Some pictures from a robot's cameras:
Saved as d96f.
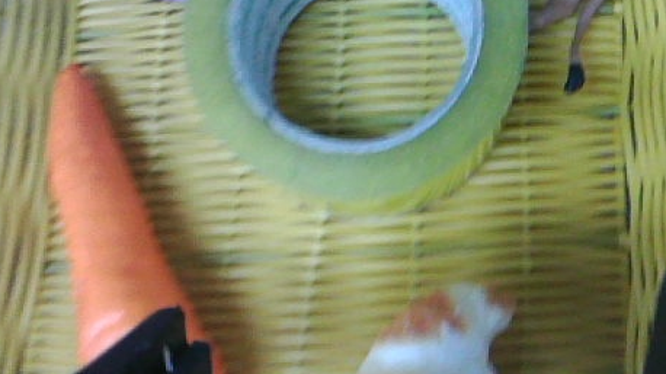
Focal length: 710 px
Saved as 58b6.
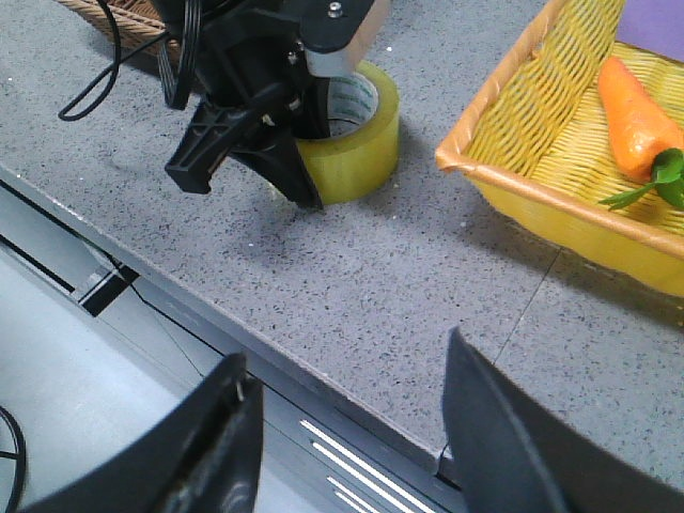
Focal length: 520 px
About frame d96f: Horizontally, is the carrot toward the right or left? left
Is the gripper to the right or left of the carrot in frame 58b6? left
